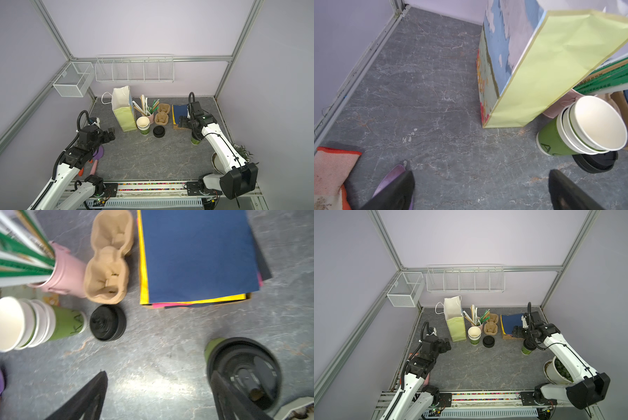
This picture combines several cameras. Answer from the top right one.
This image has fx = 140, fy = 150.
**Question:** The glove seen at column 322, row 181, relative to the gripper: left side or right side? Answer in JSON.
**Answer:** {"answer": "left"}

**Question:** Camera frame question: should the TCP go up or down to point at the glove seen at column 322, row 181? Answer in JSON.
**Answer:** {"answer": "down"}

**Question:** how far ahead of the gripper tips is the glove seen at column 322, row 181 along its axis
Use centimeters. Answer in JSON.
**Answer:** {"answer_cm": 9.2}

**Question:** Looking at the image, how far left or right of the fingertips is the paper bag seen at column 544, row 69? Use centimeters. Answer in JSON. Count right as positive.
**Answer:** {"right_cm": 8.5}

